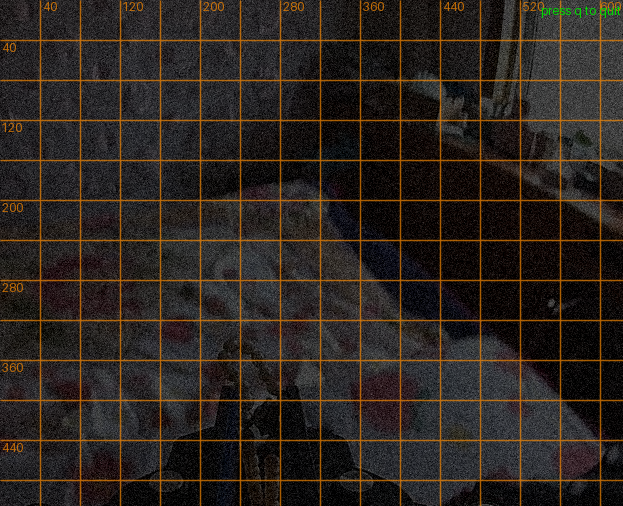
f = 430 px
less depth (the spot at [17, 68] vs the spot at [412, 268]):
spot at [412, 268]
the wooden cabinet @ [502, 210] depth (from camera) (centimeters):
140.1
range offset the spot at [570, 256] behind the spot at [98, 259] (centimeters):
18.0
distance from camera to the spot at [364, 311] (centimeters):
86.6
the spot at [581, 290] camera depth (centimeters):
116.7
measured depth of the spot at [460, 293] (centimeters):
162.4
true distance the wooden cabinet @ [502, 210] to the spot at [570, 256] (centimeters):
30.5
